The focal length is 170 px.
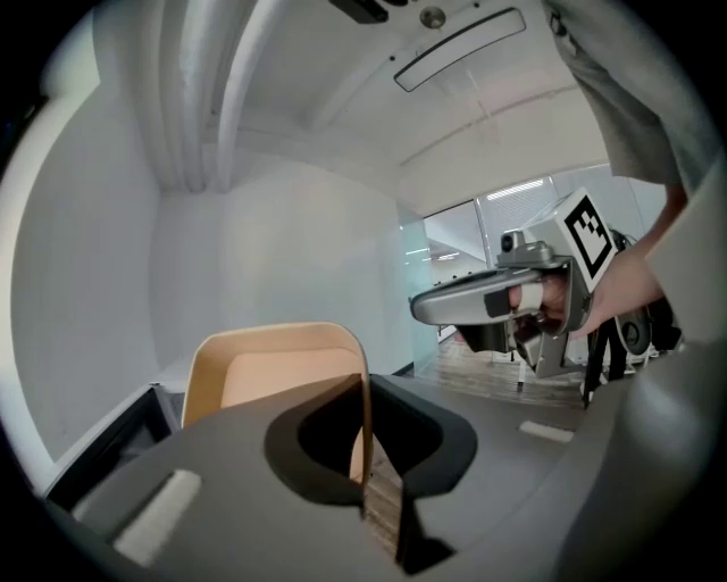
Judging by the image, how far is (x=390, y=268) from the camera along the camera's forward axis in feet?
6.722

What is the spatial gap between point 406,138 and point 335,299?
2.709 meters

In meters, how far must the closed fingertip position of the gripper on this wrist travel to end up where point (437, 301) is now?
0.072

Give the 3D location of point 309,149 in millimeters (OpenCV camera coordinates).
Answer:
(-621, -1635, 1630)

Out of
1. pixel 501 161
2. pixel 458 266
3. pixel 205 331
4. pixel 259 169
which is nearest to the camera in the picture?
pixel 205 331

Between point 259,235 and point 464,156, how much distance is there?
3.039 meters

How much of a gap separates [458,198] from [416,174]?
889mm

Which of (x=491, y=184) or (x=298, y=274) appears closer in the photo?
(x=298, y=274)

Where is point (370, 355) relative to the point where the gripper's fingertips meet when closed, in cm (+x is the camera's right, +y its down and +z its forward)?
(7.8, 64.4, 162.9)

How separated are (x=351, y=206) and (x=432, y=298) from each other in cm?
189.7

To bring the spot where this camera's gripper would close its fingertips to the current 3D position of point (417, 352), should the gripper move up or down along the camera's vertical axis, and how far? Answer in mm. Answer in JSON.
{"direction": "down", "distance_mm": 820}

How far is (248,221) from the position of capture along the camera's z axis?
3.716 ft

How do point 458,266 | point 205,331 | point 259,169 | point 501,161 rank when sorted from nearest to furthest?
point 205,331
point 259,169
point 501,161
point 458,266

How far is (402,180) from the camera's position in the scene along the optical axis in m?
2.800

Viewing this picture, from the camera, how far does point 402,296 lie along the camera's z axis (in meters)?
2.140

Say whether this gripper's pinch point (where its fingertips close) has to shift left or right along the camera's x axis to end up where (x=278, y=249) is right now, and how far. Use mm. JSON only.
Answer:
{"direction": "left", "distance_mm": 677}

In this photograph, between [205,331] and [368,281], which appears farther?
[368,281]

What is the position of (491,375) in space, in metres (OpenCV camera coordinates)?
(1.547, 1.043, 1.652)

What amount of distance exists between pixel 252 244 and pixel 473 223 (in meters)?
2.937

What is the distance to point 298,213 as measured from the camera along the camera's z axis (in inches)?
55.00

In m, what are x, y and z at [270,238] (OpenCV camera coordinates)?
(-0.728, -0.406, 1.238)

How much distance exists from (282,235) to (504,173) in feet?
9.738

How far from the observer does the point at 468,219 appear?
7.934 ft

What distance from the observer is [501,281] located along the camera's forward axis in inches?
4.33

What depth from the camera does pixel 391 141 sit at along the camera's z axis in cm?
219.8

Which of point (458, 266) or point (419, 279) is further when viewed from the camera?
point (458, 266)

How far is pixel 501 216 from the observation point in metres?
1.915
